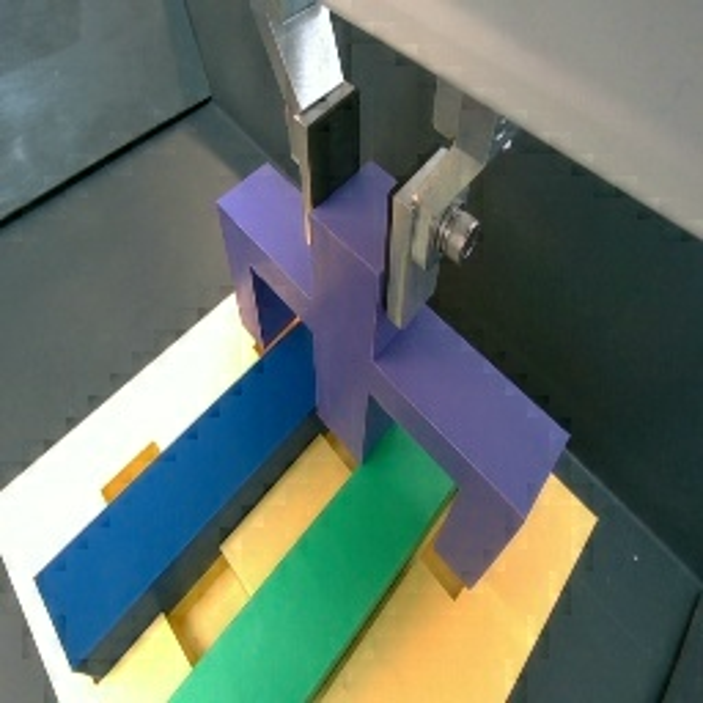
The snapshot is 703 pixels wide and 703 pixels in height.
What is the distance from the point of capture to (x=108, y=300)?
34.8cm

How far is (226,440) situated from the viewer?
0.692 feet

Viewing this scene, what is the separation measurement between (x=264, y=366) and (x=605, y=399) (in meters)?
0.216

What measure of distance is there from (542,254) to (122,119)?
0.403 m

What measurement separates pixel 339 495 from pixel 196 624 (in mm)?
95

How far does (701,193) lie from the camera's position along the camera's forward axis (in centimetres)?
5.7

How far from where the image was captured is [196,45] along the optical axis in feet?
1.512

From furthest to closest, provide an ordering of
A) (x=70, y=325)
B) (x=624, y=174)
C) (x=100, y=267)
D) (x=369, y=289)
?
1. (x=100, y=267)
2. (x=70, y=325)
3. (x=369, y=289)
4. (x=624, y=174)

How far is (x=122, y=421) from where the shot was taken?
24.3 centimetres

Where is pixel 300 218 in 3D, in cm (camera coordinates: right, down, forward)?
(-2.0, -4.5, 19.6)

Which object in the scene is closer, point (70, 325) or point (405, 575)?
point (405, 575)

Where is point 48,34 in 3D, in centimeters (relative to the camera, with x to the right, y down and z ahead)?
(-27.5, -22.1, 39.5)

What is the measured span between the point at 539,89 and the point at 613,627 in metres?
0.276

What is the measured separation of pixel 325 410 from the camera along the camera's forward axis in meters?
0.211

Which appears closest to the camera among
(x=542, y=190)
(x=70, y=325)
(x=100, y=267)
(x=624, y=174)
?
(x=624, y=174)

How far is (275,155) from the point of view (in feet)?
1.382

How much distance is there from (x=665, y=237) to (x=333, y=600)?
21.8 cm

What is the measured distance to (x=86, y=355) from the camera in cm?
32.5

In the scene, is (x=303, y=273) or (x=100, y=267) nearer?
(x=303, y=273)

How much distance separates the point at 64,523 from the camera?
217 mm

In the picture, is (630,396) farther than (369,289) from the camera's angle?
Yes

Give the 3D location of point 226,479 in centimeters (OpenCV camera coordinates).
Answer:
(-5.6, 4.6, 20.3)

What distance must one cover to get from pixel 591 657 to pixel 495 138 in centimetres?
24.8
